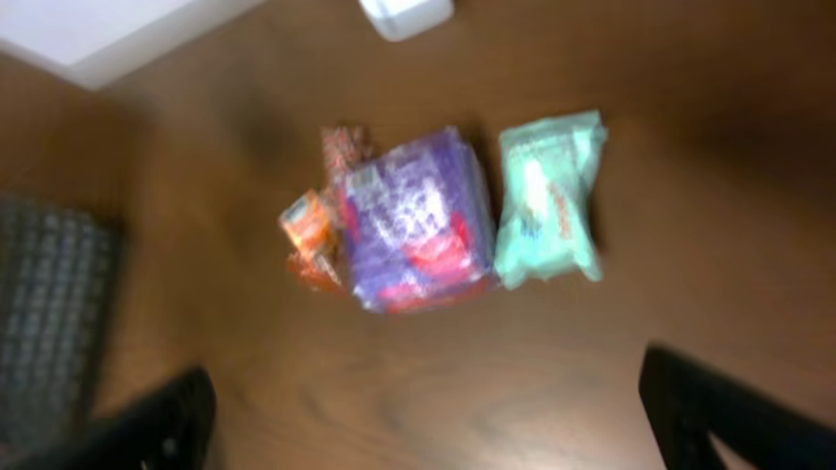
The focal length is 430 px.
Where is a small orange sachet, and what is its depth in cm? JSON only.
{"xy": [310, 222], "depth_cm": 44.0}
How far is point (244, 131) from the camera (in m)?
0.569
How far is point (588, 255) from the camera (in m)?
0.302
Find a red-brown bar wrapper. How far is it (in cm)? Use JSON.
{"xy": [342, 146], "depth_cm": 46.1}
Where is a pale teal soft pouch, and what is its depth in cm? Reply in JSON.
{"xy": [551, 201], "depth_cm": 31.6}
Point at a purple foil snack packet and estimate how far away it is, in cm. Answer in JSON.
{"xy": [416, 216], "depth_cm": 34.5}
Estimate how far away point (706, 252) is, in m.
0.295
